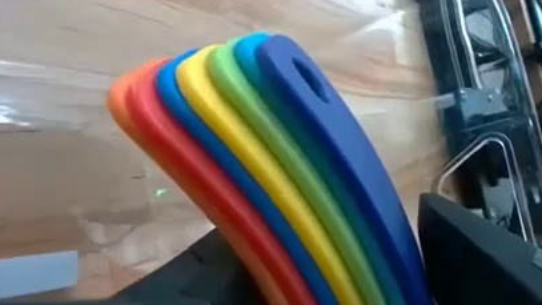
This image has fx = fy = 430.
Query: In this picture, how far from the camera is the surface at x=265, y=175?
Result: About 6.9 cm
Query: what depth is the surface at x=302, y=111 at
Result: About 7.0 cm
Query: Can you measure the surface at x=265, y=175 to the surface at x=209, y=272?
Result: About 1.7 cm
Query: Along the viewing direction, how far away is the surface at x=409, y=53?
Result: About 36.5 cm
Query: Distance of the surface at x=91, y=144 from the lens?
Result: About 13.7 cm
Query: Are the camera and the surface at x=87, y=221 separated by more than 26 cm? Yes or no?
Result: No
